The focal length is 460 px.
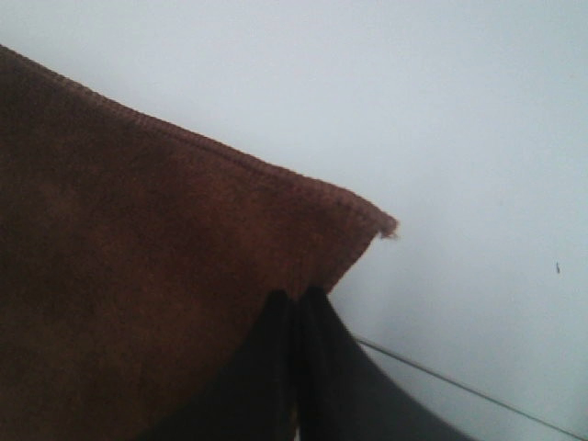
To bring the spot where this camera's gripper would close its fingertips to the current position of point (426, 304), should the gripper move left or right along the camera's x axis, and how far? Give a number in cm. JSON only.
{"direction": "right", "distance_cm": 7.1}

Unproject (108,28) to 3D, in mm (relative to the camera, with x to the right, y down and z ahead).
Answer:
(-105, -100, 264)

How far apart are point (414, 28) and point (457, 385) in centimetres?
24.7

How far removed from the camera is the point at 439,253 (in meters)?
0.262

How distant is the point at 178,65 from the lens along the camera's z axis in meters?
0.266

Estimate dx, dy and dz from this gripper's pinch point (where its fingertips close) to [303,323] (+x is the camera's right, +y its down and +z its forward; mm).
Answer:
(2, -6, -22)

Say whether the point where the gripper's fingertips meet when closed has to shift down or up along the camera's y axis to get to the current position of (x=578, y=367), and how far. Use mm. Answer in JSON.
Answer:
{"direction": "down", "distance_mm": 57}

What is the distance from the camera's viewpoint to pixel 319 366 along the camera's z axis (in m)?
0.081

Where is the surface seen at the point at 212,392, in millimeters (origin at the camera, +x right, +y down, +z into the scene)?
(-13, 30, 73)

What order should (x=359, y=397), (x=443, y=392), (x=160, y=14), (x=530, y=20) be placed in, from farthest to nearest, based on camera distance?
(x=530, y=20)
(x=160, y=14)
(x=443, y=392)
(x=359, y=397)

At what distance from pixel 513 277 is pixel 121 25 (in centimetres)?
26.9

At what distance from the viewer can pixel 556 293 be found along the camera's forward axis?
0.270 meters

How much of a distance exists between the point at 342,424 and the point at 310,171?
0.202 metres

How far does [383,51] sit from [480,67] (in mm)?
79

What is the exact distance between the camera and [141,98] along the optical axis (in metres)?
0.248

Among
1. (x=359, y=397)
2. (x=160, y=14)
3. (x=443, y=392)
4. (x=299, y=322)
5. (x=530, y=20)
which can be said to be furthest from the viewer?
(x=530, y=20)

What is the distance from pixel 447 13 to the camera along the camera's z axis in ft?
1.188

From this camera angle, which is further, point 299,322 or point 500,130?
point 500,130

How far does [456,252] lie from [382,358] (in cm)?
7.9

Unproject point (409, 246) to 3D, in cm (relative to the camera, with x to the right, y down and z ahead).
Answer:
(6.5, 2.4, 25.9)

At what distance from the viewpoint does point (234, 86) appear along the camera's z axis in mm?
270

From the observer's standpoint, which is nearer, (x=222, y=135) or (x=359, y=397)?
(x=359, y=397)

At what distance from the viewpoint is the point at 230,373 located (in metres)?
0.079

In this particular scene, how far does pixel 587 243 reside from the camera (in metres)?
0.293

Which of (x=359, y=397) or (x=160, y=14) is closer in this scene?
(x=359, y=397)

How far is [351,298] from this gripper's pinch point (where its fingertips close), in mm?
122

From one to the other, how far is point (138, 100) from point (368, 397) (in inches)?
8.56
